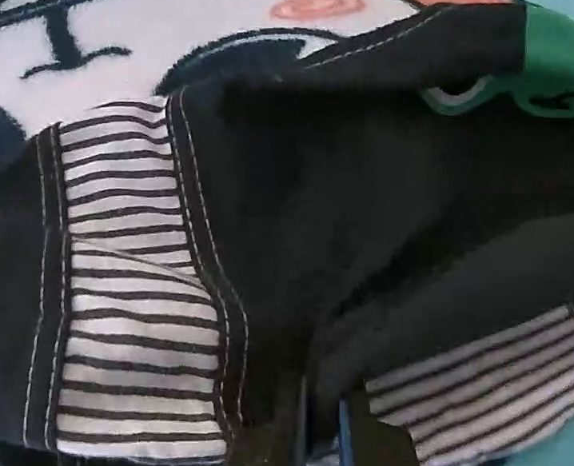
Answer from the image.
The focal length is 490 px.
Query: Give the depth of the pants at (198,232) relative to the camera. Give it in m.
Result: I'd estimate 0.138 metres.
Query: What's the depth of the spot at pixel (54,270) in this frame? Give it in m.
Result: It's about 0.124 metres away.
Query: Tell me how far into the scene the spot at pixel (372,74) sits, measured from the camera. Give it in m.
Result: Roughly 0.147 metres.
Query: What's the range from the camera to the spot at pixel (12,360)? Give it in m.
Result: I'd say 0.111 metres.
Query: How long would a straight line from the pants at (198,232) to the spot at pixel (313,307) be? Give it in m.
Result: It's about 0.039 metres.
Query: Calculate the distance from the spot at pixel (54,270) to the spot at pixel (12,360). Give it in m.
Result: Just about 0.027 metres.
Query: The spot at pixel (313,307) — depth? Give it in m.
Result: Around 0.130 metres.
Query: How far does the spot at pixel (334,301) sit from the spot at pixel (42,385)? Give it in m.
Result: About 0.081 metres apart.
